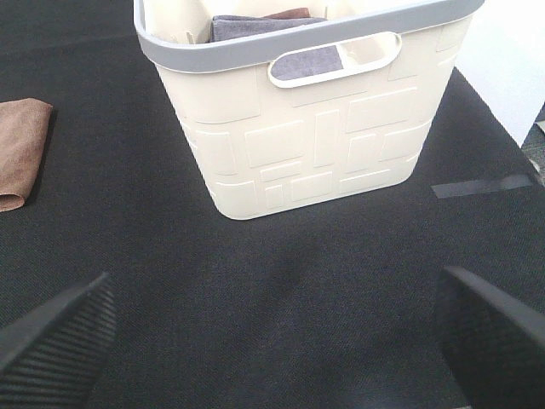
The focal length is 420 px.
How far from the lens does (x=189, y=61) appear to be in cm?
26.4

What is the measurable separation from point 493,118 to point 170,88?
38.9 centimetres

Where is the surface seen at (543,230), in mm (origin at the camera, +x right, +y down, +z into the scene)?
(254, 38, 404)

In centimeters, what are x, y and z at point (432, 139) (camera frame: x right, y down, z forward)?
(18.2, -5.8, 48.8)

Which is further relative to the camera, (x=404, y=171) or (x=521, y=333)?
(x=404, y=171)

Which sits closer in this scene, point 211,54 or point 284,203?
point 211,54

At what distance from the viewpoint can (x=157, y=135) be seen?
1.706ft

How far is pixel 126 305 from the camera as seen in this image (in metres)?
0.38

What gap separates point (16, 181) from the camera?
18.19 inches

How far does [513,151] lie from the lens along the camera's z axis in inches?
18.44

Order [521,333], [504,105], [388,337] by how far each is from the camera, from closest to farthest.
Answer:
[521,333]
[388,337]
[504,105]

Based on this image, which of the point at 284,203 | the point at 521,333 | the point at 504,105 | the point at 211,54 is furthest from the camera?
the point at 504,105

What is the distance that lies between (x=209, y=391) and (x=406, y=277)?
0.19m

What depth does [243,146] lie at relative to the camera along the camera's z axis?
0.34 meters

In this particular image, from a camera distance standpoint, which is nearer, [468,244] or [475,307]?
[475,307]

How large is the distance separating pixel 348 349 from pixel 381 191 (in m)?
0.17

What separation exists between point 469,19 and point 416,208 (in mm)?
189

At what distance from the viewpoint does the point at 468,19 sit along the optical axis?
11.66 inches

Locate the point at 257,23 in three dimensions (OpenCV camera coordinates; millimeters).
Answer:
(-21, -230, 593)

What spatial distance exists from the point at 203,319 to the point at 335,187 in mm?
175

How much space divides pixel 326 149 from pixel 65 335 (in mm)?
301

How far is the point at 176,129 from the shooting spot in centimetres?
52.5

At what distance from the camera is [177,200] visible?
1.487 feet
